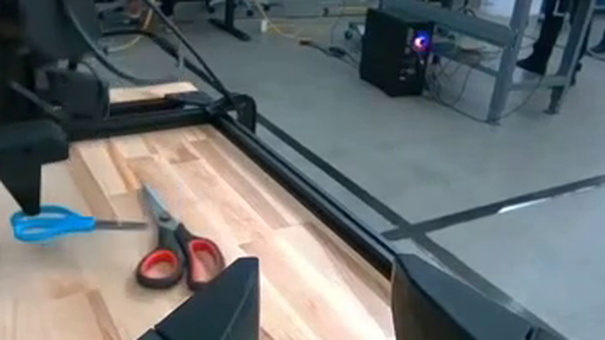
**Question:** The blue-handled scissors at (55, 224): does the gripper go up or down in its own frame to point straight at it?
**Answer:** It's down.

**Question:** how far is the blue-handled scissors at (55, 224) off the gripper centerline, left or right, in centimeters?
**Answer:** Best guess: 21.3 cm left.

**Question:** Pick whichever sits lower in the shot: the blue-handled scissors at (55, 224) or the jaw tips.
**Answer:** The jaw tips are lower in the shot.

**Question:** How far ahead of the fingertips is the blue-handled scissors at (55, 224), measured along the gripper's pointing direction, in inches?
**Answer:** Estimated 14.0 in.

